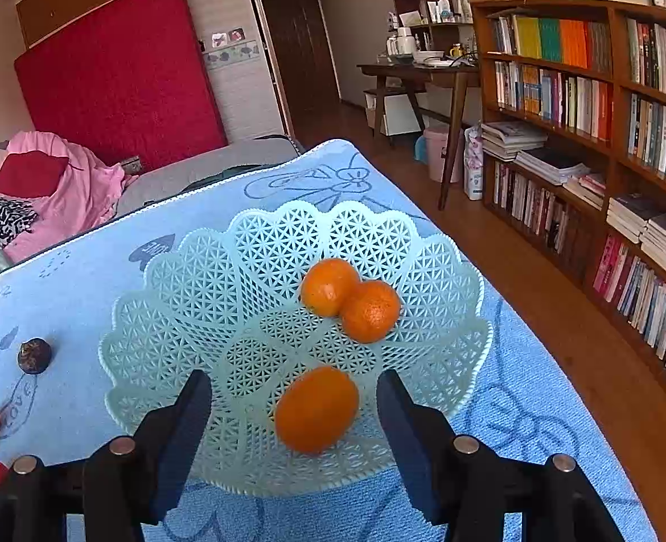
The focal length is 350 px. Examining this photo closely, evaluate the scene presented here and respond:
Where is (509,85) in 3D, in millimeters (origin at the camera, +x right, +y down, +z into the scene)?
(853, -869, 1335)

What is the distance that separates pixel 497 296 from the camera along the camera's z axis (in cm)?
24.3

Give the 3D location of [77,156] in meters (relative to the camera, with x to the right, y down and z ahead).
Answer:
(-1.531, -0.737, 1.645)

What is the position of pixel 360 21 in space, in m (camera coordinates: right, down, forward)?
(0.397, -2.779, 3.197)

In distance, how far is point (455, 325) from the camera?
18.4 centimetres

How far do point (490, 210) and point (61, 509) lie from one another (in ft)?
6.540

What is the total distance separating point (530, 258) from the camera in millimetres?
1401

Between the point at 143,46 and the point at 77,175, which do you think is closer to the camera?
the point at 77,175

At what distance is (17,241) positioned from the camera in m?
0.890

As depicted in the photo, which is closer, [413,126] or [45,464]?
[45,464]

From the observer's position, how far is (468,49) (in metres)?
1.717

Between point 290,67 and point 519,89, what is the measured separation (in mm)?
4303

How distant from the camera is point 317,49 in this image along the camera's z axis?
15.283 feet

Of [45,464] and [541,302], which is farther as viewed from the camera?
[541,302]

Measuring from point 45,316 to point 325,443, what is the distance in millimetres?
365

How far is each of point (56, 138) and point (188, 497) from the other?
2377 millimetres

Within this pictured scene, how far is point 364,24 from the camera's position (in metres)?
3.136

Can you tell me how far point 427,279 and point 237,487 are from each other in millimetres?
168

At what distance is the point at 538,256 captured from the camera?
1403mm

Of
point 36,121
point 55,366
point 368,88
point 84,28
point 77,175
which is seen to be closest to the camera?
point 55,366

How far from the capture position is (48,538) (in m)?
0.037

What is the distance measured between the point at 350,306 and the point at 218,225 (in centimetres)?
23.6

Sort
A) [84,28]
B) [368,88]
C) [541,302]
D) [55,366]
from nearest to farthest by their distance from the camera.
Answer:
[55,366] → [541,302] → [84,28] → [368,88]
